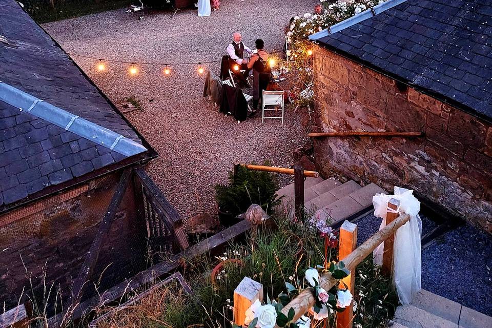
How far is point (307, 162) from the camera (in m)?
7.27
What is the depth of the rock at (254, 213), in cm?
439.5
